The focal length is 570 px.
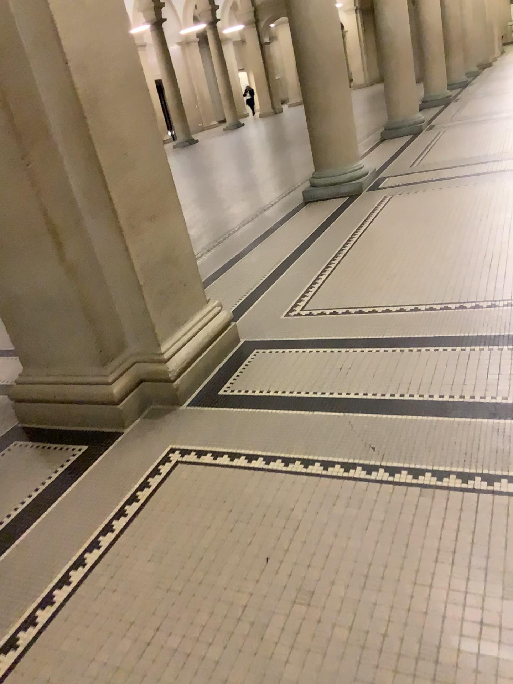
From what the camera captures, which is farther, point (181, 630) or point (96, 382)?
point (96, 382)

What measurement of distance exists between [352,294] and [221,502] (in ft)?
6.44

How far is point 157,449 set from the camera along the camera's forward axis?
8.20 feet

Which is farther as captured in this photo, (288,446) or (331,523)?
(288,446)

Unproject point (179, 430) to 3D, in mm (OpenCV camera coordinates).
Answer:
(-349, 438, 2604)

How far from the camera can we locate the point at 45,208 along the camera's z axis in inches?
98.3

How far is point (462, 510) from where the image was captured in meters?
1.77

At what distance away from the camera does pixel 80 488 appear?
2342mm

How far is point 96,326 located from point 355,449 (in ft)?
4.45

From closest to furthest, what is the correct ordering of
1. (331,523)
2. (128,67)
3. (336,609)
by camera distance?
(336,609), (331,523), (128,67)

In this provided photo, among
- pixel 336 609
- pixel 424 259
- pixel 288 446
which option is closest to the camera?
pixel 336 609

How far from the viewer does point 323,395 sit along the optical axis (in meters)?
2.60

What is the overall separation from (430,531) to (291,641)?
53 centimetres

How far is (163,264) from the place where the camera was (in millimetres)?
2924

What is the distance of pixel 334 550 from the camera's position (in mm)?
1737

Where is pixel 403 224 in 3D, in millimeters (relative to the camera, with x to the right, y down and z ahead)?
(1271, -944, 4867)

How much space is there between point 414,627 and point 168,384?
174 cm

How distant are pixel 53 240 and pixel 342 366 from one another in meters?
1.48

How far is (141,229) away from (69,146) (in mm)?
482

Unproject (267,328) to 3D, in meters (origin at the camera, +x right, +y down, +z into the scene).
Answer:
(0.07, -0.04, 3.43)

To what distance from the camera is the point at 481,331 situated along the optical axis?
2.79 m

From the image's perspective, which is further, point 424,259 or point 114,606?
point 424,259

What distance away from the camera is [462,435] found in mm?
2096
